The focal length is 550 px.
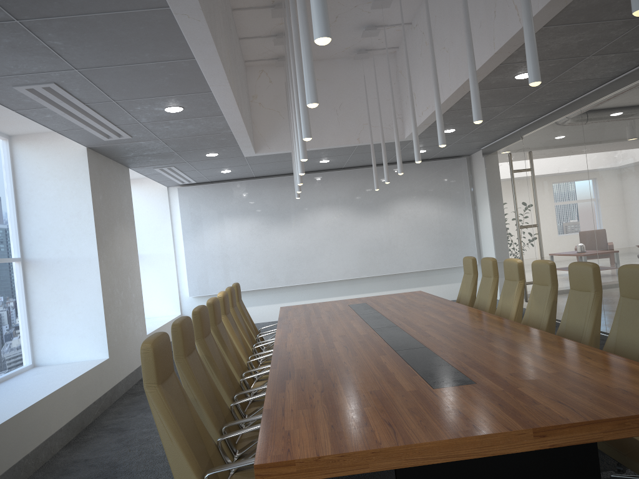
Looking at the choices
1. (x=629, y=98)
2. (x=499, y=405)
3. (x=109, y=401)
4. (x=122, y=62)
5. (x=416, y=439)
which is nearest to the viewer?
(x=416, y=439)

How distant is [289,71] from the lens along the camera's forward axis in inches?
244

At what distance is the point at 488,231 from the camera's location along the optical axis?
1220cm

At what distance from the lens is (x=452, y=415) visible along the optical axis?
2.79 m

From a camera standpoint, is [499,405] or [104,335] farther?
[104,335]

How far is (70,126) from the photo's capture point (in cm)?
643

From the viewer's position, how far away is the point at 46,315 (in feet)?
24.6

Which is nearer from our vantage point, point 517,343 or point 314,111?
point 517,343

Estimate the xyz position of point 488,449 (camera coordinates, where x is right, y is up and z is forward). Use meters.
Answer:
(0.76, -0.94, 2.48)

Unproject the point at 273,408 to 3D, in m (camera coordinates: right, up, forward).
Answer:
(-0.27, -1.00, 3.25)

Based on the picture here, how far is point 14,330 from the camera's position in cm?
714

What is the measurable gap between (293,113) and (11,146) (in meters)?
4.11

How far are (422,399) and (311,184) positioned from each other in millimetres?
9685

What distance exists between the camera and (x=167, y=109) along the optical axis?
6.08 meters

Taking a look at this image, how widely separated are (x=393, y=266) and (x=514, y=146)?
3807 mm

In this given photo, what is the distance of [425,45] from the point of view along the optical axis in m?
7.72

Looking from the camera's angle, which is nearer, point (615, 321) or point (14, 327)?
point (615, 321)

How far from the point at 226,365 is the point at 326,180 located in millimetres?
7977

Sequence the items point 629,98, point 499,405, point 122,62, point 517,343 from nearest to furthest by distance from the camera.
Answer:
point 499,405 < point 517,343 < point 122,62 < point 629,98

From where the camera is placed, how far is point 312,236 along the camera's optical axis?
12507 millimetres

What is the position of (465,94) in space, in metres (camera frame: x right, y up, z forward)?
(1.84, 1.83, 6.97)

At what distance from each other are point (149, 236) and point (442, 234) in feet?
21.8

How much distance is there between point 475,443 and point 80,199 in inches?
260
